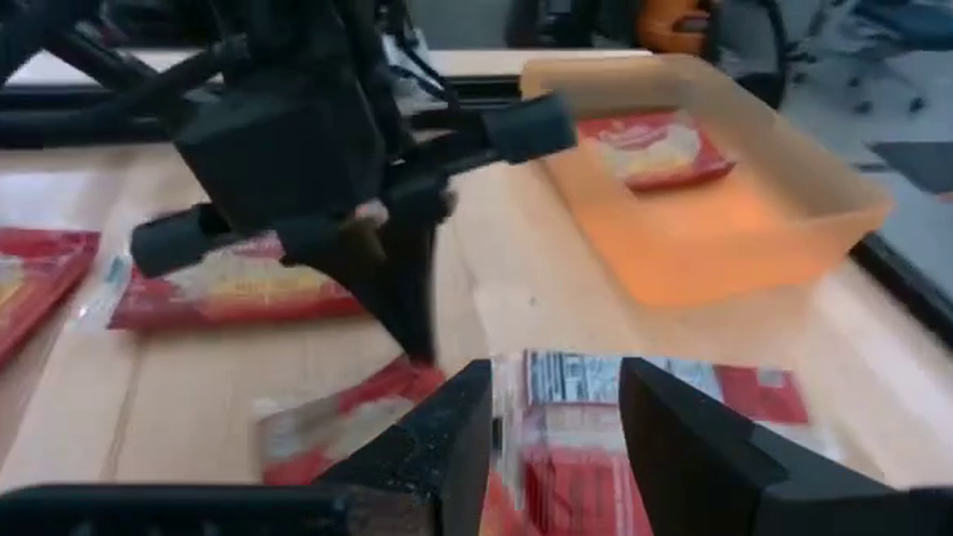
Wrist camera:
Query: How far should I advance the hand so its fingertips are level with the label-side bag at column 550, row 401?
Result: ~13.9 centimetres
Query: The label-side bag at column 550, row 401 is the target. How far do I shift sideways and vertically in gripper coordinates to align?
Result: right: 1.4 centimetres / down: 9.6 centimetres
